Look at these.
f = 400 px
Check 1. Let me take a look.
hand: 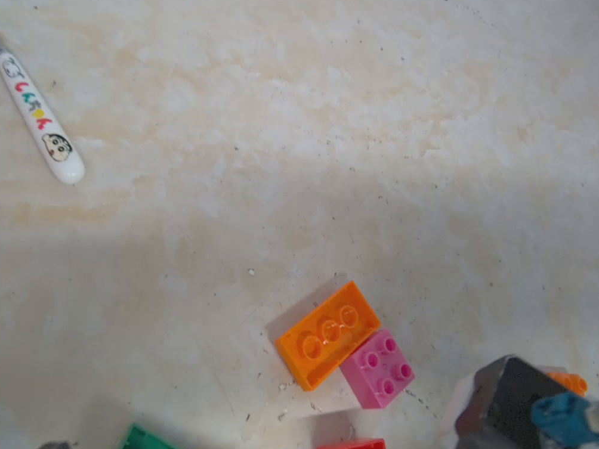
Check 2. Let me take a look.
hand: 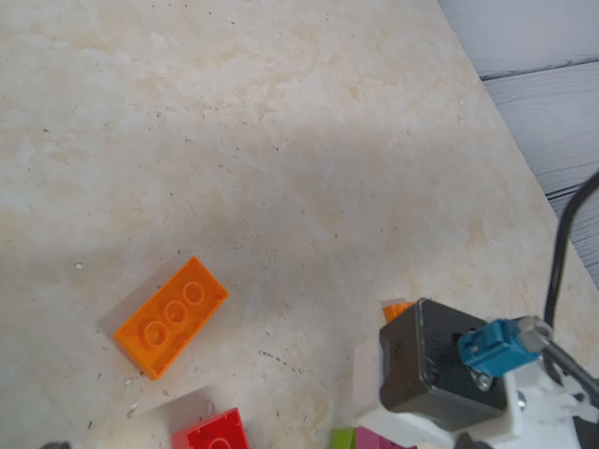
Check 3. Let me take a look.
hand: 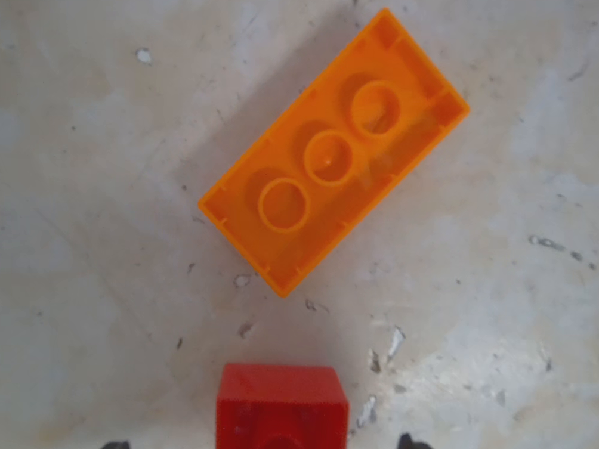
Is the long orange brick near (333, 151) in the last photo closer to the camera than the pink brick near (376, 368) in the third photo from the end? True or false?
True
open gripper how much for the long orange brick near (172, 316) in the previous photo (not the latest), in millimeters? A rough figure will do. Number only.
31
